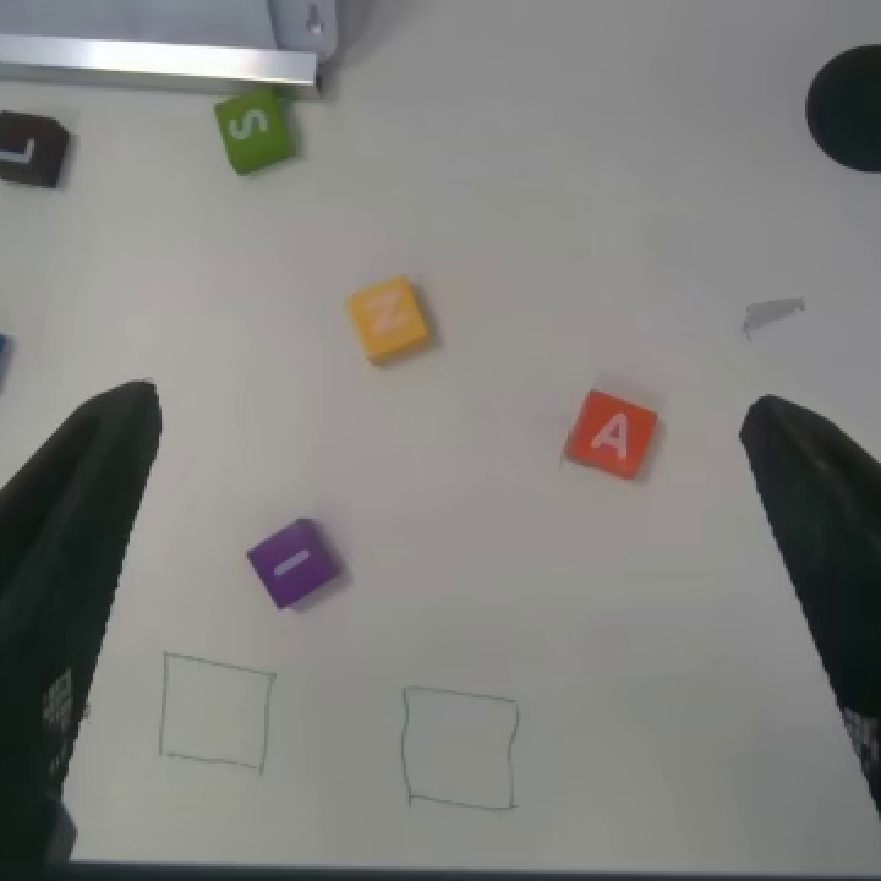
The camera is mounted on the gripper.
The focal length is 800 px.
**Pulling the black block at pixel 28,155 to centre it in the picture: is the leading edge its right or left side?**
right

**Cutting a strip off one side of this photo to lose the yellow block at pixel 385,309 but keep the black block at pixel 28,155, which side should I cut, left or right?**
right

